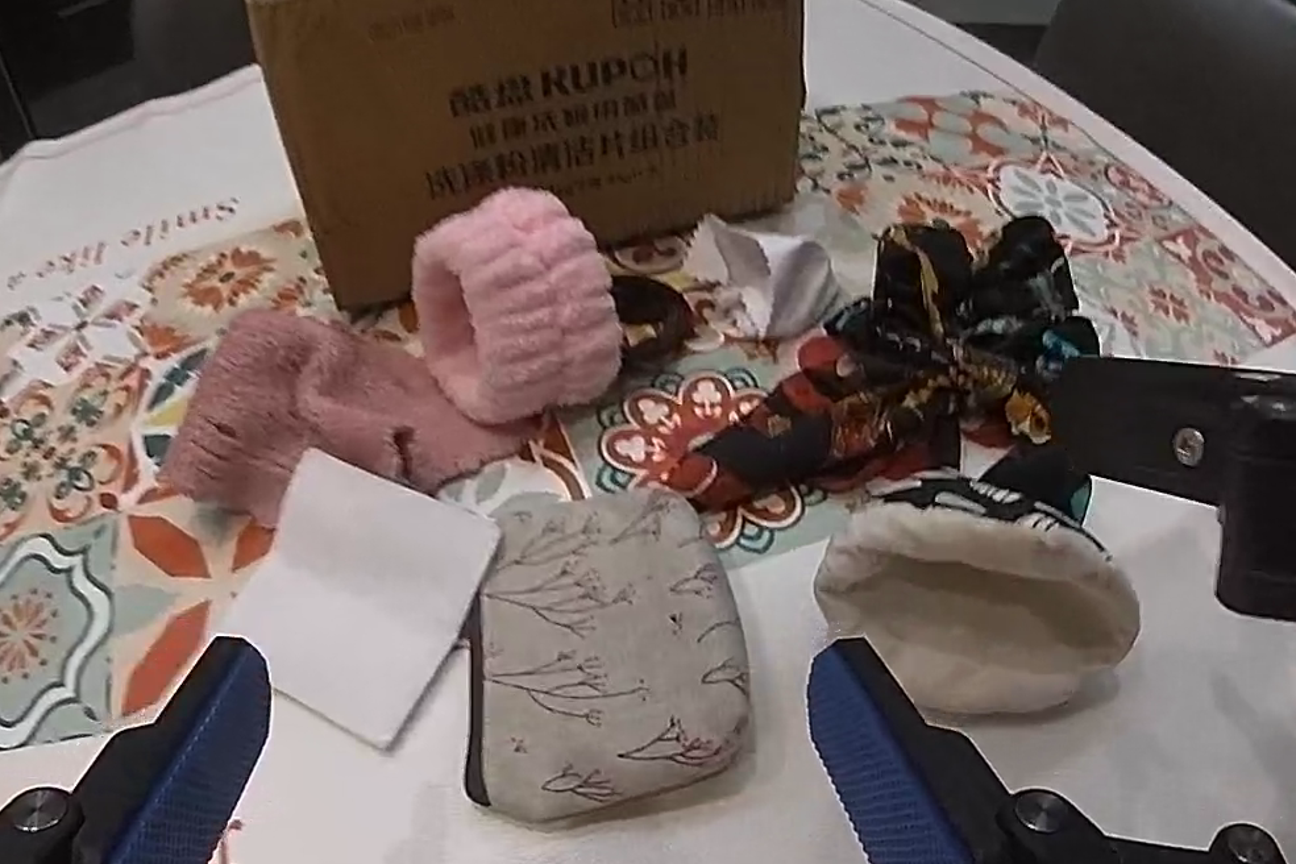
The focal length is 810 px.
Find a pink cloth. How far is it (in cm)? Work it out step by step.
Location: (285, 383)
Opposite edges: (197, 384), (449, 480)
Apparent size = √((449 - 197)² + (480 - 384)²) = 270 px
Real size ≈ 9.9 cm
Depth = focal length × real size / apparent size = 810 × 9.9 / 270 = 29.7 cm
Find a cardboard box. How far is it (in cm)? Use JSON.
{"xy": [593, 44], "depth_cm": 30.1}
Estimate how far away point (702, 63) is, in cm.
31.7
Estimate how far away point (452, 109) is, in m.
0.306
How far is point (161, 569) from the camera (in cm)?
28.0
